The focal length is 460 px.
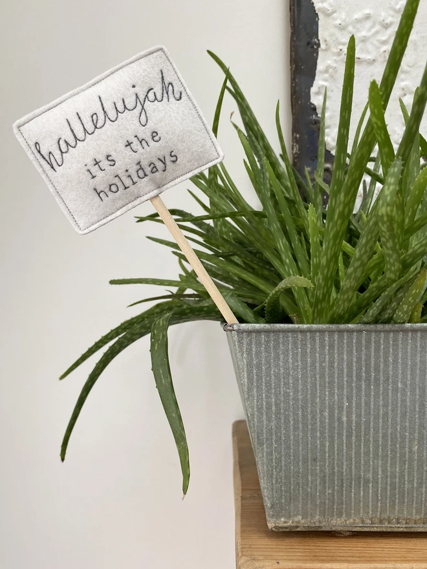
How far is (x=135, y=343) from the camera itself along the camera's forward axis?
2.10ft

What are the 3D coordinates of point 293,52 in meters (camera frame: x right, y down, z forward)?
(0.10, -0.28, 0.56)

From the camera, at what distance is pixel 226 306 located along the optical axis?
0.31m

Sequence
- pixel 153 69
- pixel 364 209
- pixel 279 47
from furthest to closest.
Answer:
pixel 279 47, pixel 364 209, pixel 153 69

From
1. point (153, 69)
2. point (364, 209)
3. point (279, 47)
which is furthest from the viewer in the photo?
point (279, 47)

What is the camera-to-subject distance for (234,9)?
1.93ft

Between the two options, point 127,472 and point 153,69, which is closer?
point 153,69

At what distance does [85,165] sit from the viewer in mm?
287

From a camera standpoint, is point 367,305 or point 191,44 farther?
point 191,44

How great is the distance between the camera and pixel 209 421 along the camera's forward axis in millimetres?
646

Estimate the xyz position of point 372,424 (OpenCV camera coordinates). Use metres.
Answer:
(0.10, 0.09, 0.30)

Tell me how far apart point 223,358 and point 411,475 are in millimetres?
357

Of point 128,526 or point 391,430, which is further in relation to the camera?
point 128,526

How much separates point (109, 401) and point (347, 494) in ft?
1.38

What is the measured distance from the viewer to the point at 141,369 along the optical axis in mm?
649

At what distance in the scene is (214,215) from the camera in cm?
36

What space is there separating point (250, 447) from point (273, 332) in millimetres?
281

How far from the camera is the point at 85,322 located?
0.64 metres

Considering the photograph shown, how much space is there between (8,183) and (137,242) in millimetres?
193

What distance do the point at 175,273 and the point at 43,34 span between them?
1.16 ft

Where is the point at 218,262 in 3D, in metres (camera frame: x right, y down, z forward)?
(0.00, -0.02, 0.37)

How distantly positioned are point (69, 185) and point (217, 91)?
38cm

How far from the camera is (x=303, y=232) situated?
0.38 m
